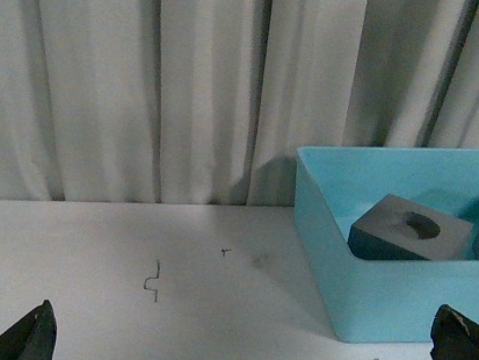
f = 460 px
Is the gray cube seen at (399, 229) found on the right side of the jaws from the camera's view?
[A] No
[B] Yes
[B] Yes

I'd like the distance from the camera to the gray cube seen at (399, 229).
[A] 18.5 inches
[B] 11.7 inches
[A] 18.5 inches

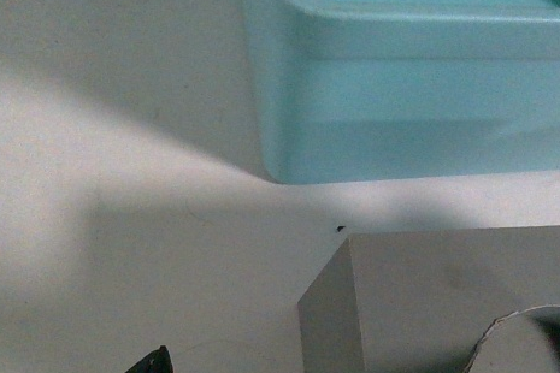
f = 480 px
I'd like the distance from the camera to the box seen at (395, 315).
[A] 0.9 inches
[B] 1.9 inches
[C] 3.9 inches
[C] 3.9 inches

